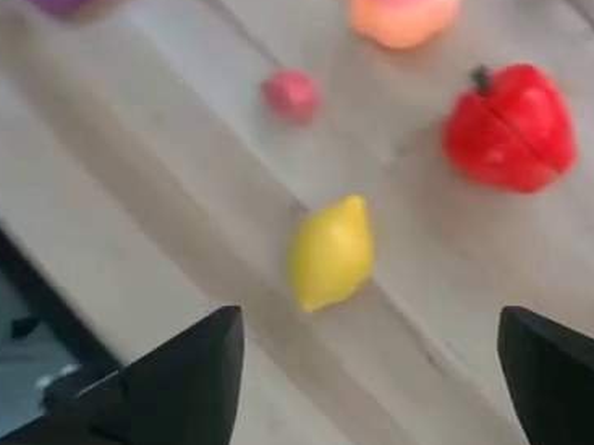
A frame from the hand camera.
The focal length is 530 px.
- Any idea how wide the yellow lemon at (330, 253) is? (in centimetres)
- 4.7 cm.
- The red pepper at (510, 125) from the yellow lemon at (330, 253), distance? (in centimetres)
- 10.3 cm.
